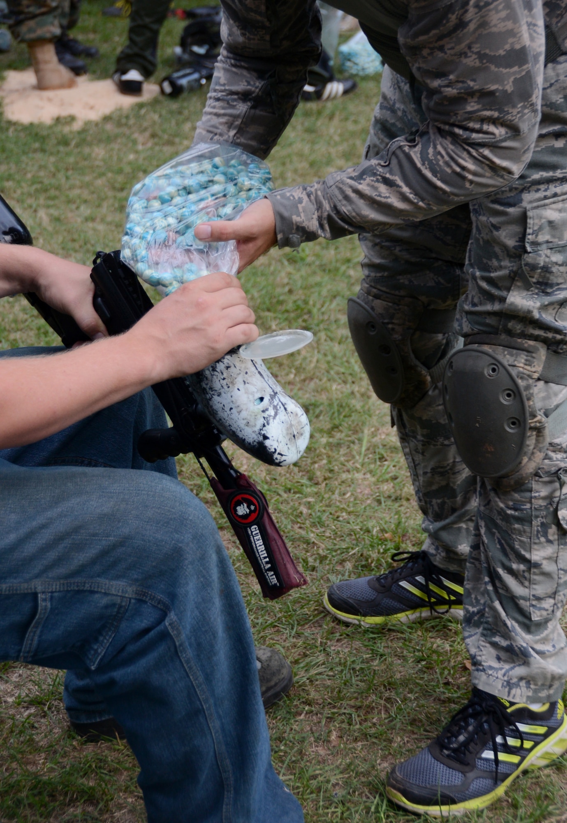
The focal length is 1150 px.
In terms of distance to the camera, which is greater: the sneaker sole seen at (392, 619) or the black knee pad seen at (497, 407)? the sneaker sole
Say the depth of the brown combat boot seen at (49, 66). Measure in cm. 405 centimeters
Compute the depth of the surface at (13, 642) in camera coordinates. Measure in cm. 117 centimeters
What's the camera's distance to the surface at (188, 682), in cm? 120 centimeters
What's the camera's distance to the surface at (67, 601), in cm? 117 centimeters
